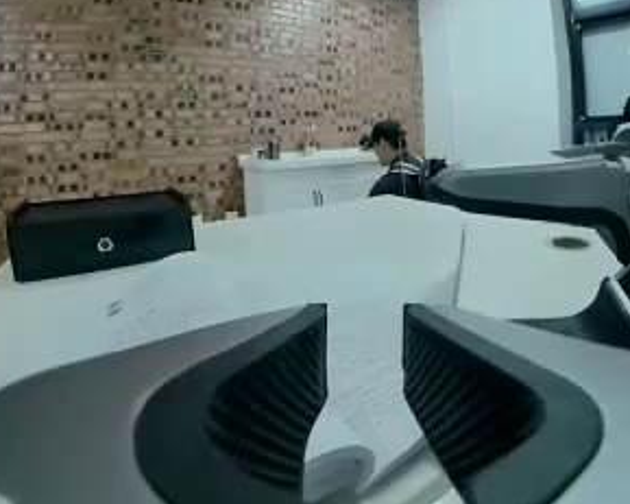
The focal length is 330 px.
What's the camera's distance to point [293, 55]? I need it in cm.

Roughly 211.2 cm.

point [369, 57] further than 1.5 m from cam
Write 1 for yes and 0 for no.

1

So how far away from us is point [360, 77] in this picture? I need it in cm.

Roughly 242.1 cm from the viewpoint.

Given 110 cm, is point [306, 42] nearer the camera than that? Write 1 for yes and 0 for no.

0

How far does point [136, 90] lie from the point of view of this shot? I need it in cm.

I'd estimate 174.4 cm.

